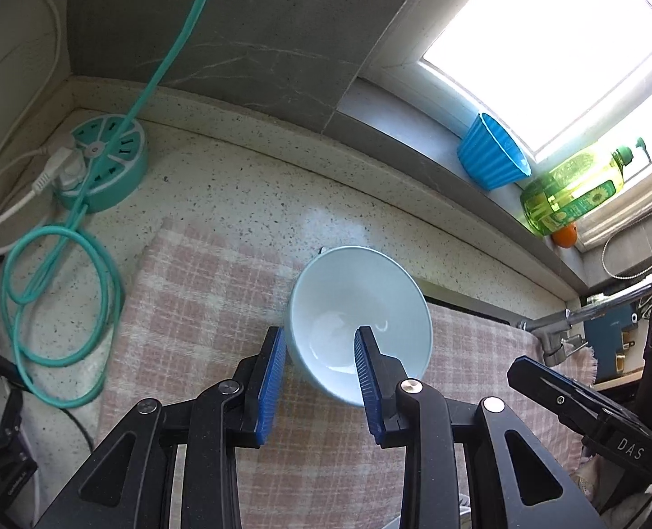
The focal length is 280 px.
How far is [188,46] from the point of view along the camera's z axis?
18.4 cm

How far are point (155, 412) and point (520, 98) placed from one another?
538 millimetres

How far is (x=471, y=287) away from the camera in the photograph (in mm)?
374

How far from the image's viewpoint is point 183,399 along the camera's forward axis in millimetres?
156

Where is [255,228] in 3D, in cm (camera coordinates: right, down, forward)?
(-6.8, -3.5, 26.4)

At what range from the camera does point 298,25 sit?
0.172 m

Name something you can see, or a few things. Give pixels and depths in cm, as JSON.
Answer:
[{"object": "pale bowl", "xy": [360, 319], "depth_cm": 20.8}]

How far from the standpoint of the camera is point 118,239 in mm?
200

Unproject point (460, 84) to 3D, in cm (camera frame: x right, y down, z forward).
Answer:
(20.3, -27.0, 31.7)

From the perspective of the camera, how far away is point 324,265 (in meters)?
0.183

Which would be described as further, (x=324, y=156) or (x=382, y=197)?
(x=382, y=197)

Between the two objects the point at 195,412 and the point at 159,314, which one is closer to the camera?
the point at 195,412

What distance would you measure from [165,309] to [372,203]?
269mm

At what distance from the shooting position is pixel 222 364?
17.7 centimetres

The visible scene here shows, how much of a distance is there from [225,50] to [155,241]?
191 mm

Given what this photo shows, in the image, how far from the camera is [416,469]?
0.153 ft

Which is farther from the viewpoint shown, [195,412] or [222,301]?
[222,301]

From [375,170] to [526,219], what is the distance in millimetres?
297
